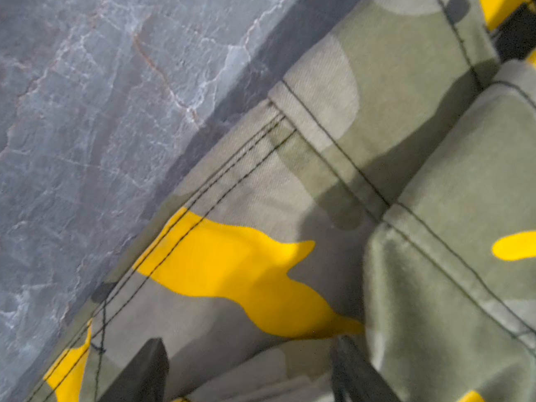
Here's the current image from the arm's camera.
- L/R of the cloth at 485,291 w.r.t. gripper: right
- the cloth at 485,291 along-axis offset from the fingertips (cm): 1.2
